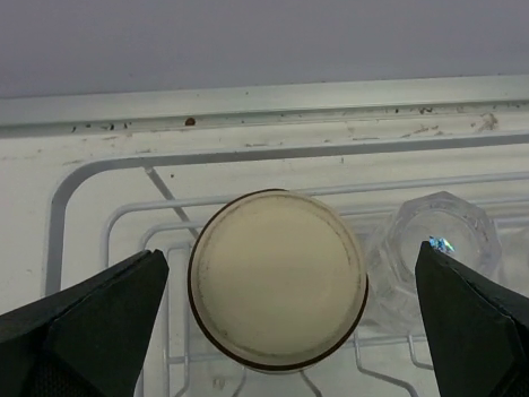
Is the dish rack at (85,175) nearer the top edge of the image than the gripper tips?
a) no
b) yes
b)
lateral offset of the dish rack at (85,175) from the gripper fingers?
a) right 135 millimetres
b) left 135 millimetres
b)
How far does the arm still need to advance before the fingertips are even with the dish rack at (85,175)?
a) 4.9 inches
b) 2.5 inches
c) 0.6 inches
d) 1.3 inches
a)
